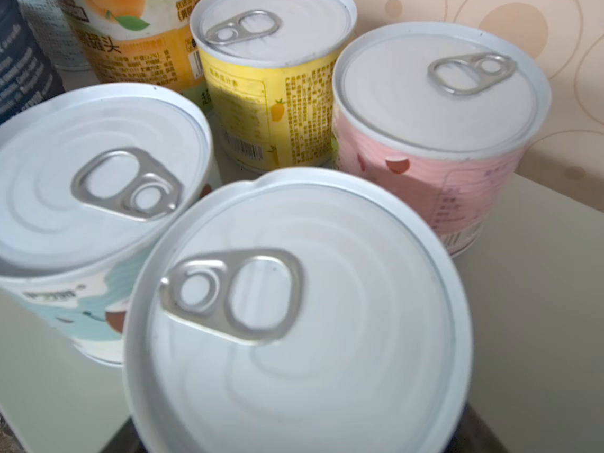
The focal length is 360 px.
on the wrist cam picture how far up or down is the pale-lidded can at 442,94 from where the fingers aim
You need 2.4 inches up.
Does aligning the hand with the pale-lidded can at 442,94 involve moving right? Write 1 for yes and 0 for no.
1
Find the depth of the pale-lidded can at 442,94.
Roughly 4.9 inches from the viewpoint.
